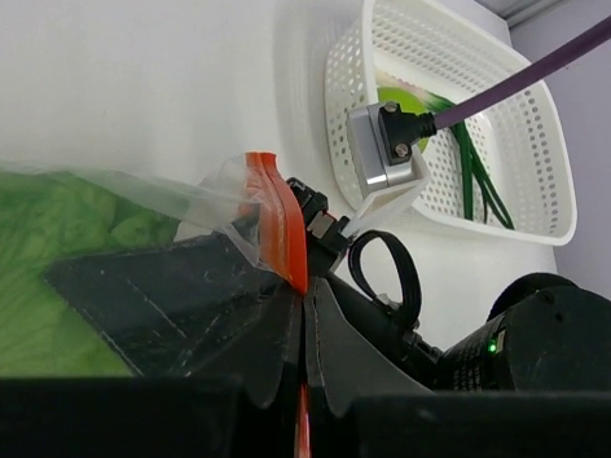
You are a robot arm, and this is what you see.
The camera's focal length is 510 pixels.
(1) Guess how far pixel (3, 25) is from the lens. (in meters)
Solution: Somewhere near 0.322 meters.
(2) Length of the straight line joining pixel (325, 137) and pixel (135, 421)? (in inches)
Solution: 18.3 inches
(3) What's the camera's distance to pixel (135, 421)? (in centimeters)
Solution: Roughly 3.2 centimeters.
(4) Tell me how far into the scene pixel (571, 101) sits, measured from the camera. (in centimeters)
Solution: That's 77.9 centimeters.
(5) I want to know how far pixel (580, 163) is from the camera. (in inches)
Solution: Around 30.0 inches.
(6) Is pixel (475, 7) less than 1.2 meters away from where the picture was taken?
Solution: yes
